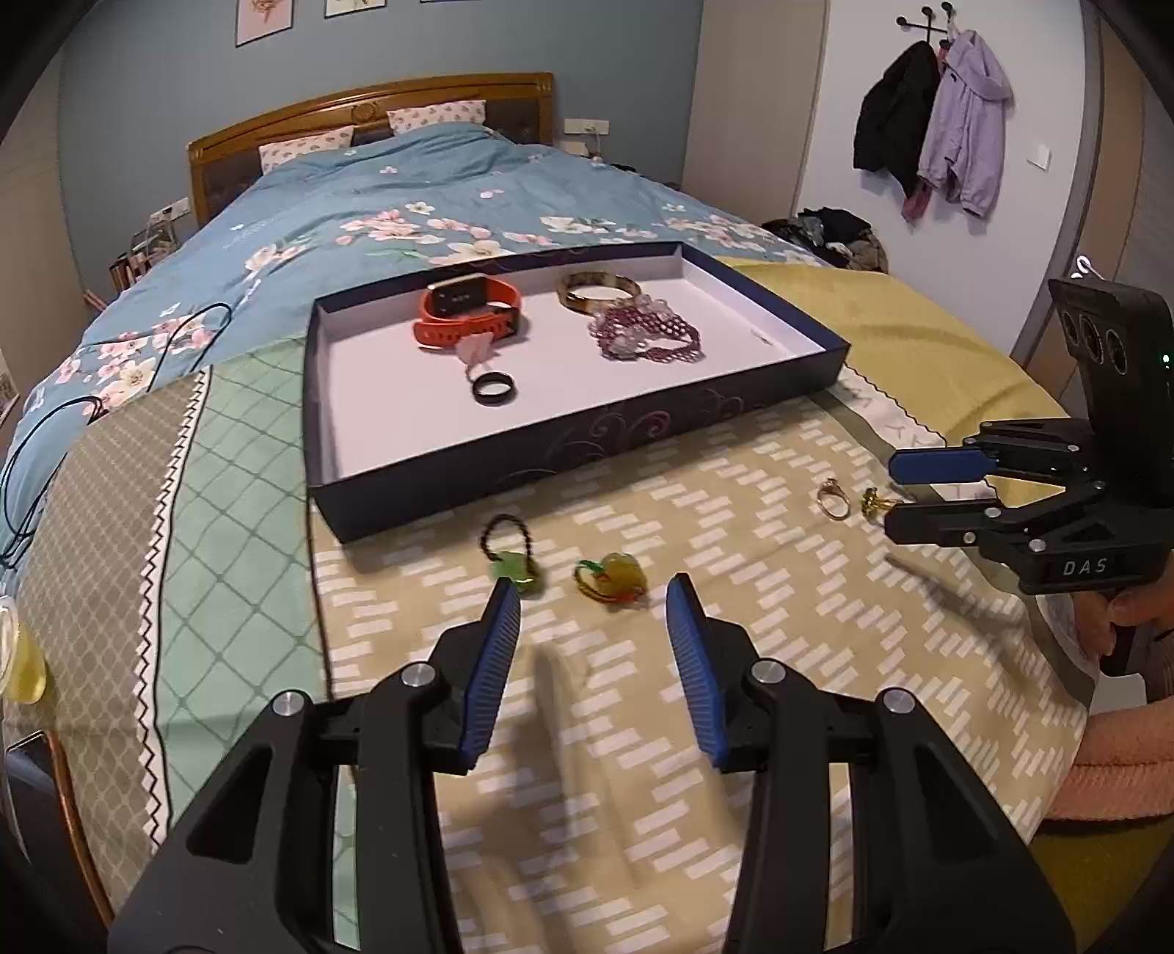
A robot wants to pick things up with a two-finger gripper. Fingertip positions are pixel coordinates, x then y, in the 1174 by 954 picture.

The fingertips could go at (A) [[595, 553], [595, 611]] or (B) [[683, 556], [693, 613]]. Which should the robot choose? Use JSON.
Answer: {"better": "A", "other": "misses"}

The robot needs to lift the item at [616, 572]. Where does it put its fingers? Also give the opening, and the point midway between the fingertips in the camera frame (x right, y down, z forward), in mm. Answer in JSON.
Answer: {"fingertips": [[605, 543], [617, 625]], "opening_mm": 33, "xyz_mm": [6, 37, 152]}

